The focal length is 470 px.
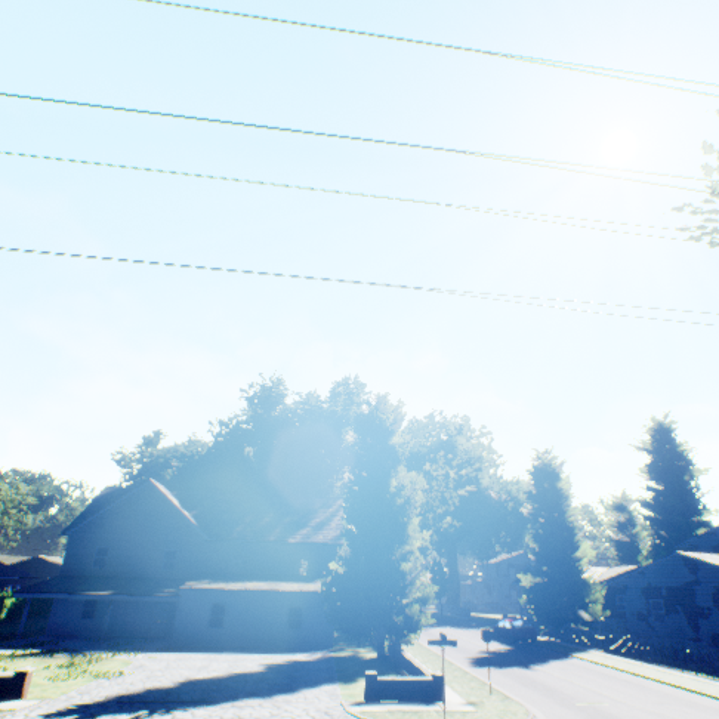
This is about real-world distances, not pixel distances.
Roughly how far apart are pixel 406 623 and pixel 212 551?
17.6 m

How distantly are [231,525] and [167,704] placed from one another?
75.8 ft

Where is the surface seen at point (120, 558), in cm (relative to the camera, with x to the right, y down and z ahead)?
(-1807, 1548, 3535)

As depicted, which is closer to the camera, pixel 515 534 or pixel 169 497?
pixel 169 497

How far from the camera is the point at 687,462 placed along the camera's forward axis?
56.6 m

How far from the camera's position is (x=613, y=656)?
28.2 metres

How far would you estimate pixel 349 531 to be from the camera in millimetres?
27895

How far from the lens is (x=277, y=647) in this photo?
29230 mm

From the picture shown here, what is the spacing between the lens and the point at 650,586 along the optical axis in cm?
3236

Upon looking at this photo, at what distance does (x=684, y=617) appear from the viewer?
97.7ft

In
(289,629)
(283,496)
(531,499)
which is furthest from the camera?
(283,496)

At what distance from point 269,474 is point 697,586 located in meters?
36.3

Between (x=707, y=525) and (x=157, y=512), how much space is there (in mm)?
60862

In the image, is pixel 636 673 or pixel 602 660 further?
pixel 602 660

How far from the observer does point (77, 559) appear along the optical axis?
3510 cm

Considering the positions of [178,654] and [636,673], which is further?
[178,654]

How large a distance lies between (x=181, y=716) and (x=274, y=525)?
24.8m

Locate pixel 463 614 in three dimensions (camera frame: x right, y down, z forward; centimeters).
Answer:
(1429, 3554, 6137)

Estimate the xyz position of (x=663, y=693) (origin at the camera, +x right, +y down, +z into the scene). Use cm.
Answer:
(1303, 1446, 1859)

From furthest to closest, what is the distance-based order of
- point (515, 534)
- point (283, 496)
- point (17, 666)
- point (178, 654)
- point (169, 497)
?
point (515, 534) → point (283, 496) → point (169, 497) → point (178, 654) → point (17, 666)

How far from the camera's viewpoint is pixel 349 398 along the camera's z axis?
5474 cm

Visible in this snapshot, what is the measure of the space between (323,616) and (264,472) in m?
18.4

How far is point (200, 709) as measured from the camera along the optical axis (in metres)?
14.7
